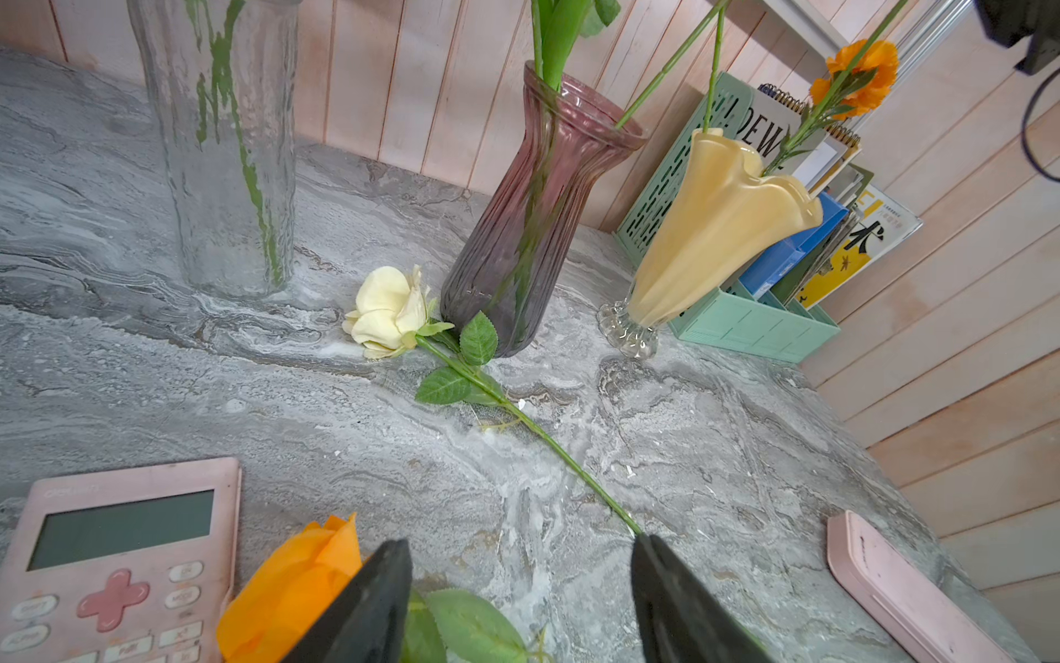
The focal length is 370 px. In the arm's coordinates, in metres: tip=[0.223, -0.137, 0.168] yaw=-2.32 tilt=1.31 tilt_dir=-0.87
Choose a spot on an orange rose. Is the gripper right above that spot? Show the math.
Orange rose: pixel (311, 567)
Going straight down, the gripper lands at: (417, 641)
Error right in the image ≈ -0.053 m
Error up in the image ≈ 0.019 m
Image right, in the arm's axes = (cos(yaw), sin(yaw)) = (cos(-2.32), sin(-2.32)) = (-0.681, -0.732)
Image up, in the arm's axes = (-sin(yaw), cos(yaw)) = (0.732, -0.681)
Move = error right × image right + error up × image up = -0.053 × (-0.681, -0.732) + 0.019 × (0.732, -0.681) = (0.050, 0.026) m
Goal = tip + move = (0.223, -0.137) + (0.050, 0.026) = (0.273, -0.111) m
Length of the move = √(0.050² + 0.026²) = 0.056 m
Lined up (within 0.02 m)? 0.056 ≥ 0.02, so no
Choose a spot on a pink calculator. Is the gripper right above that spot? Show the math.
Pink calculator: pixel (119, 562)
Going straight down, the gripper lands at: (417, 641)
Error right in the image ≈ -0.134 m
Error up in the image ≈ 0.023 m
Image right, in the arm's axes = (cos(yaw), sin(yaw)) = (cos(-2.32), sin(-2.32)) = (-0.681, -0.732)
Image up, in the arm's axes = (-sin(yaw), cos(yaw)) = (0.732, -0.681)
Move = error right × image right + error up × image up = -0.134 × (-0.681, -0.732) + 0.023 × (0.732, -0.681) = (0.108, 0.082) m
Goal = tip + move = (0.223, -0.137) + (0.108, 0.082) = (0.331, -0.055) m
Length of the move = √(0.108² + 0.082²) = 0.136 m
Lined up (within 0.02 m)? 0.136 ≥ 0.02, so no
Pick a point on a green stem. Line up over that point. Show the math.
Green stem: pixel (428, 343)
Going straight down, the gripper lands at: (417, 641)
Error right in the image ≈ -0.024 m (measured in the arm's xy plane; from this camera angle, the point appears right of the landing spot)
Error up in the image ≈ 0.195 m
Image right, in the arm's axes = (cos(yaw), sin(yaw)) = (cos(-2.32), sin(-2.32)) = (-0.681, -0.732)
Image up, in the arm's axes = (-sin(yaw), cos(yaw)) = (0.732, -0.681)
Move = error right × image right + error up × image up = -0.024 × (-0.681, -0.732) + 0.195 × (0.732, -0.681) = (0.159, -0.115) m
Goal = tip + move = (0.223, -0.137) + (0.159, -0.115) = (0.382, -0.252) m
Length of the move = √(0.159² + (-0.115)²) = 0.196 m
Already lined up (within 0.02 m)? 0.196 ≥ 0.02, so no
